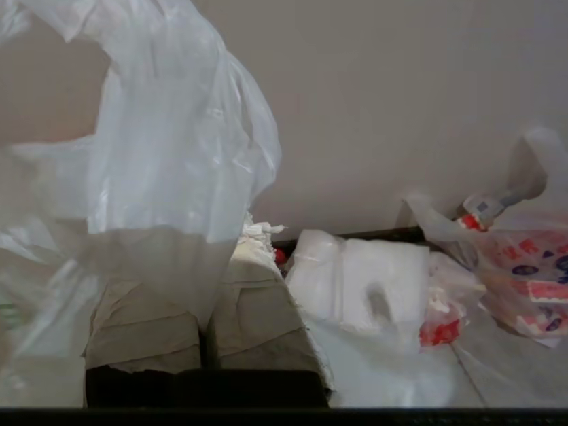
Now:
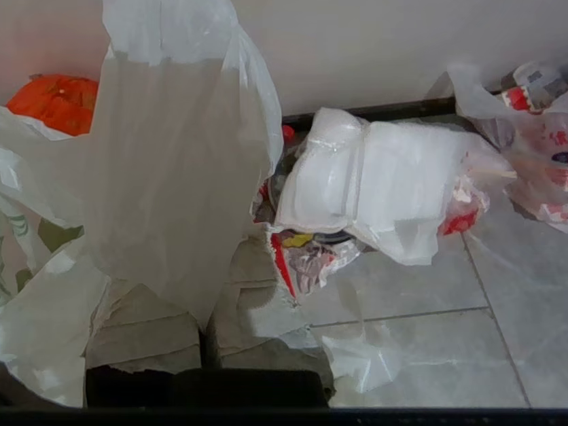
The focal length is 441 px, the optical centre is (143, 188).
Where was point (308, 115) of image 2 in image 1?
[295, 239]
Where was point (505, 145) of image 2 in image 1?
[472, 265]
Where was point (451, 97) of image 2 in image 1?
[417, 225]
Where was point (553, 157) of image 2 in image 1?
[513, 271]
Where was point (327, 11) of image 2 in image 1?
[295, 148]
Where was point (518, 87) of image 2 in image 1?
[469, 214]
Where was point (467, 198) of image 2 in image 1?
[445, 308]
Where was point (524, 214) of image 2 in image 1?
[507, 329]
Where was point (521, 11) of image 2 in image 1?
[448, 151]
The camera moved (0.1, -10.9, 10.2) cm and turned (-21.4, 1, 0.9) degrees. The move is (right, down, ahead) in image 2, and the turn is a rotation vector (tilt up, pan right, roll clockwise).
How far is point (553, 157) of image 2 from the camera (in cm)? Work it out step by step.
Same point in image 1: (513, 271)
Lens distortion: too large to triangulate
Estimated depth ~ 69.0 cm
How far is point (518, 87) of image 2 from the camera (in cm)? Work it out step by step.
Same point in image 1: (469, 214)
Lens distortion: too large to triangulate
Estimated depth ~ 74.2 cm
